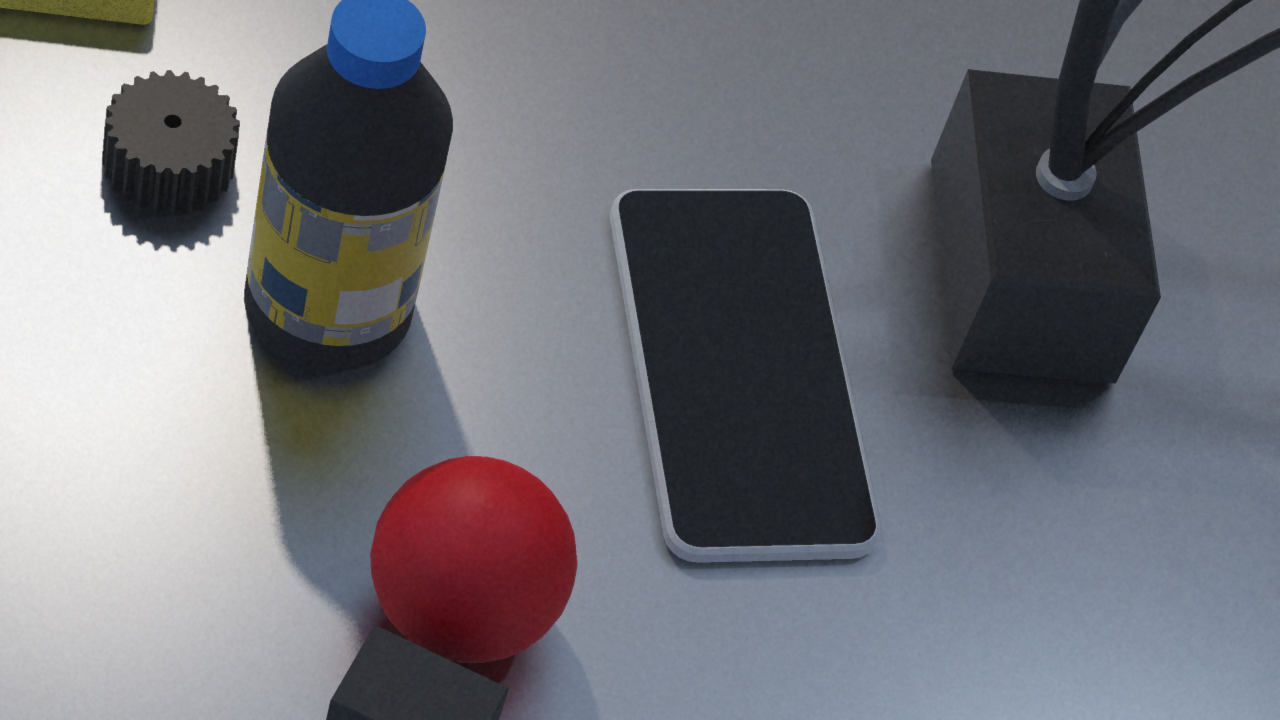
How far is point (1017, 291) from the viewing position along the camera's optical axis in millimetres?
1136

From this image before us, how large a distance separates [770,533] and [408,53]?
0.701 ft

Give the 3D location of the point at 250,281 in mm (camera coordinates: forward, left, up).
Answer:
(1117, 134, 27)

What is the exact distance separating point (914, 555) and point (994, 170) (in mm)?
142

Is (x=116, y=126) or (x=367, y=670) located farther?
(x=116, y=126)

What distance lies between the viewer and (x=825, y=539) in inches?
43.78

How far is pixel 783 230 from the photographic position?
3.896ft

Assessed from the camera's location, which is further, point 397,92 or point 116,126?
point 116,126

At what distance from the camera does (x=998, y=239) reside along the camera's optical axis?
1.140 m

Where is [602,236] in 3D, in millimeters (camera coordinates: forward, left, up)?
(1181, 14, 45)

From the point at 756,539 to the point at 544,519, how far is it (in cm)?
10.3

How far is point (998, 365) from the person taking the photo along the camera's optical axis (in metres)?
1.172

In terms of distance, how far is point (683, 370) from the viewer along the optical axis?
44.98 inches

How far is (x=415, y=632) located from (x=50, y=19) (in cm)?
30.1

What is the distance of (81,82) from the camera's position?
1178mm

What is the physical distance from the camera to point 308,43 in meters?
1.208

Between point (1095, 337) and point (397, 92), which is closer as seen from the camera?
point (397, 92)
